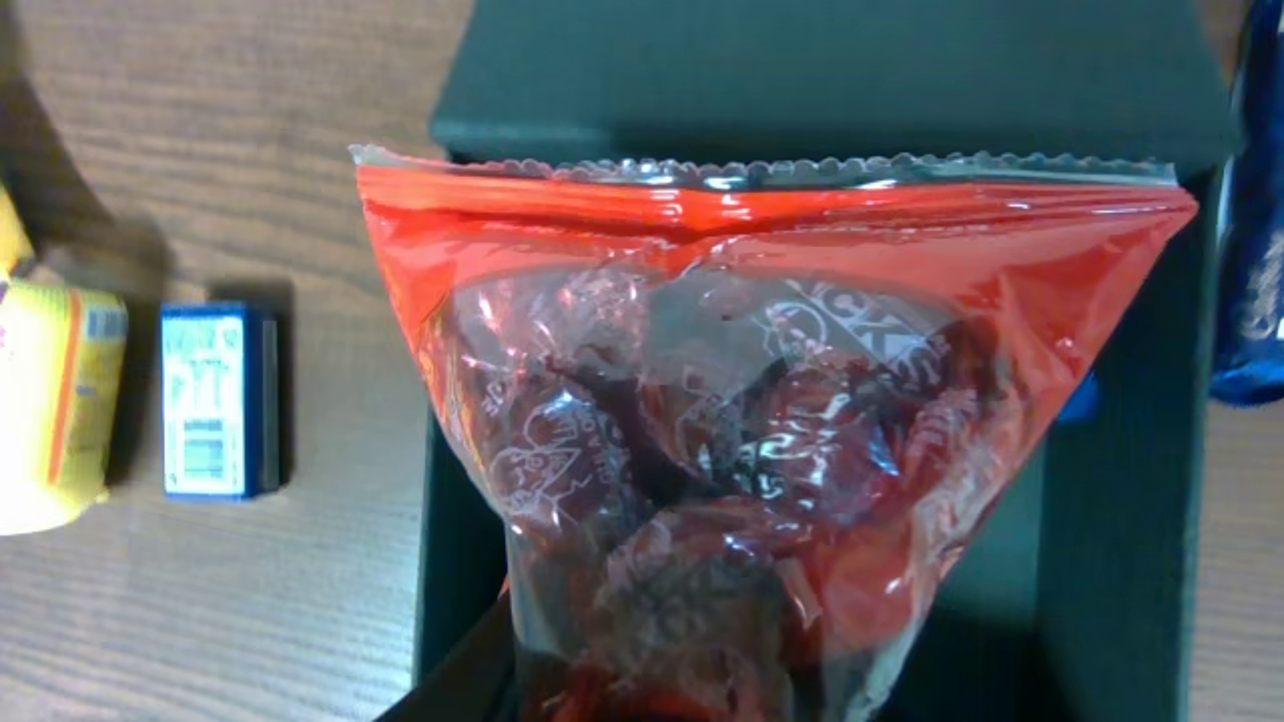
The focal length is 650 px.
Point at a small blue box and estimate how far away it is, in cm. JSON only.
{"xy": [215, 333], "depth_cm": 24.9}
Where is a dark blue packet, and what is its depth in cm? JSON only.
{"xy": [1250, 329], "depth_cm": 20.5}
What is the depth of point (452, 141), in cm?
17.8
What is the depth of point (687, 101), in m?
0.170
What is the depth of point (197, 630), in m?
0.276
